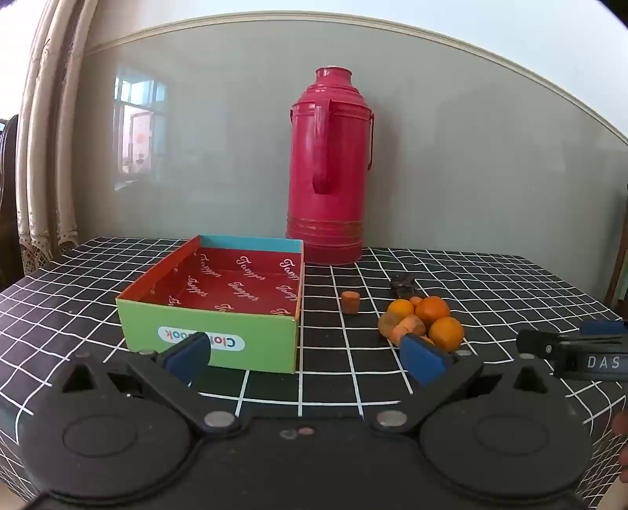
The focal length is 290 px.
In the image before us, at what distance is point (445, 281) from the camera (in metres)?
0.459

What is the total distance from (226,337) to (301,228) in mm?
313

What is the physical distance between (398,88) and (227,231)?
0.501 metres

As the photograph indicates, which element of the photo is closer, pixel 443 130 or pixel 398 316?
pixel 398 316

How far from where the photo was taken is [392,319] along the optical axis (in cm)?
28.8

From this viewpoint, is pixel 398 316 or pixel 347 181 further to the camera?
pixel 347 181

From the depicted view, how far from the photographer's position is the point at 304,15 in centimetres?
48.2

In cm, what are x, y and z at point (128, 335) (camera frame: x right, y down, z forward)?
(-16.2, 6.3, 22.4)

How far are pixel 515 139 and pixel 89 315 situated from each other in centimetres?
94.0

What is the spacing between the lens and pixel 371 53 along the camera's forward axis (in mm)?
514

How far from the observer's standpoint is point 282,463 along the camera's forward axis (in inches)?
1.85

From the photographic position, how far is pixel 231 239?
17.09 inches

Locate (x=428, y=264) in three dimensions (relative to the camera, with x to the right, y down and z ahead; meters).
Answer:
(0.237, -0.004, 0.539)

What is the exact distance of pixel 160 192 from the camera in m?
0.601

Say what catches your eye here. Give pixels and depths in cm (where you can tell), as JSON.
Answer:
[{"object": "open box", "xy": [212, 326], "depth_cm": 21.6}, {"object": "curtain", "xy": [43, 157]}, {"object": "tall red thermos", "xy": [328, 165], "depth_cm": 44.6}, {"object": "small orange stub", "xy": [350, 302], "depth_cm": 34.1}]

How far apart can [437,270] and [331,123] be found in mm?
323

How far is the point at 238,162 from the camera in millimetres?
588

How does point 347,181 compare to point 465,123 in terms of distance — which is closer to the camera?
point 347,181
